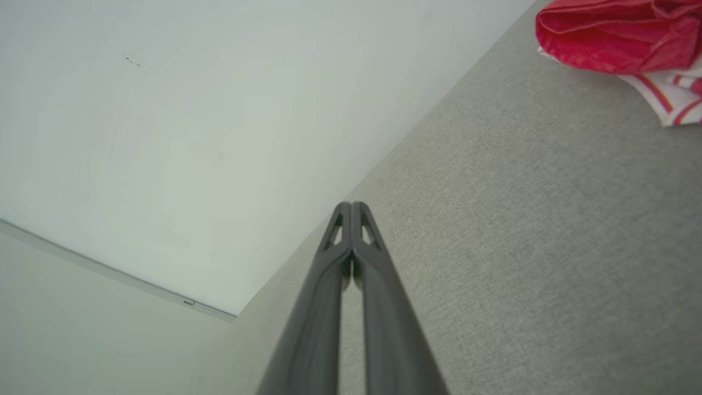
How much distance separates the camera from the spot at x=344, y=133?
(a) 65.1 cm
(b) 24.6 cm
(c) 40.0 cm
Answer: a
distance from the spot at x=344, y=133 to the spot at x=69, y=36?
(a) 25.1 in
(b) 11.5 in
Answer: a
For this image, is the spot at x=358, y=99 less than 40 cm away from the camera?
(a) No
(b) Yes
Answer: a
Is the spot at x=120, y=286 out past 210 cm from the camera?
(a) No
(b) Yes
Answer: a
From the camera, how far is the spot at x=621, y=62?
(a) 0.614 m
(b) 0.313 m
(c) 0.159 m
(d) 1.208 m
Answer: c
